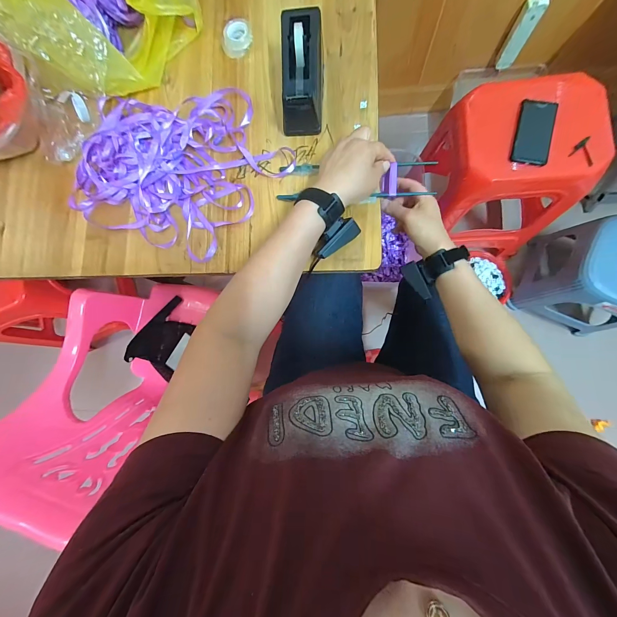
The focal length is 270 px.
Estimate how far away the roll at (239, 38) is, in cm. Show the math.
Opposite edges: (237, 18), (237, 58)
Real size ≈ 6.9 cm
Apparent size = 58 − 18 = 40 px
Depth = focal length × real size ÷ apparent size = 270 × 6.9 ÷ 40 = 46.6 cm
